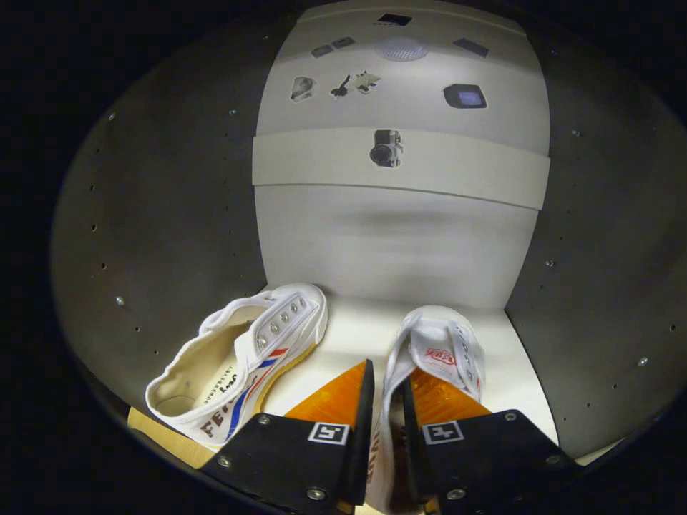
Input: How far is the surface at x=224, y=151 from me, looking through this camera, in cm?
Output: The distance between the lens and the surface at x=224, y=151 is 19.9 centimetres.
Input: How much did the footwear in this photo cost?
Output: Can't tell from the photo
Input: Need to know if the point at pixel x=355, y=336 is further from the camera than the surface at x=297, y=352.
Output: yep
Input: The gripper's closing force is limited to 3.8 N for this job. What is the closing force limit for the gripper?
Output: 3.8 N
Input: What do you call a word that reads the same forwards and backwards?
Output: A word that reads the same both ways is called a palindrome.
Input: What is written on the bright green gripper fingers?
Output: The gripper fingers are orange, not bright green.
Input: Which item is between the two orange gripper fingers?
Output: A shoe
